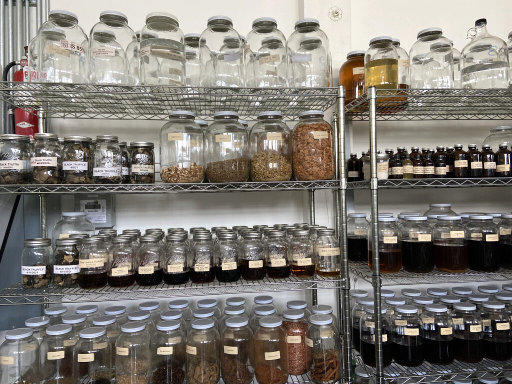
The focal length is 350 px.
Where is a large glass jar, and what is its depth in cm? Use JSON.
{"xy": [162, 50], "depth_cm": 123.4}
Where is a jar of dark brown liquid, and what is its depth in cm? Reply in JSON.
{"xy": [407, 336], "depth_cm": 131.3}
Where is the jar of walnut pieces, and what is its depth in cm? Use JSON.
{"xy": [313, 147], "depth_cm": 125.8}
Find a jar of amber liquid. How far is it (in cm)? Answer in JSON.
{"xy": [353, 75], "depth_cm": 147.4}
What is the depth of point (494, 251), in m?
1.356
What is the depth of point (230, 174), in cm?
123.5
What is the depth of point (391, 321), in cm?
133.7
